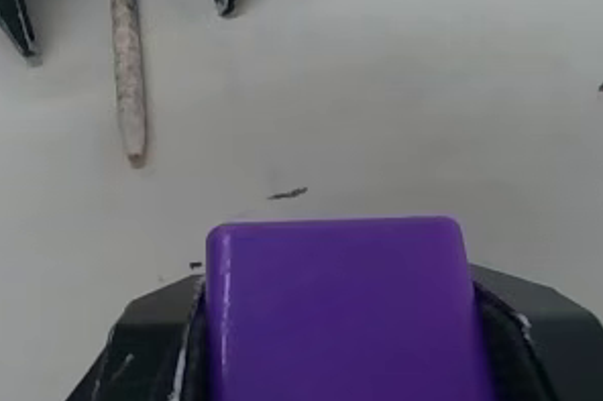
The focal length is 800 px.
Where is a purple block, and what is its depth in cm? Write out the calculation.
Position in the image: (347, 379)
Edge pixels: (212, 398), (491, 386)
Size in the image = √((491 - 212)² + (398 - 386)²) = 279 px
Actual size ≈ 2.7 cm
Depth = focal length × actual size / size in the image = 800 × 2.7 / 279 = 7.7 cm
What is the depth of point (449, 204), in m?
0.12
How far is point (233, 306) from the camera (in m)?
0.08
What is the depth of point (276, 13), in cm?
15.4
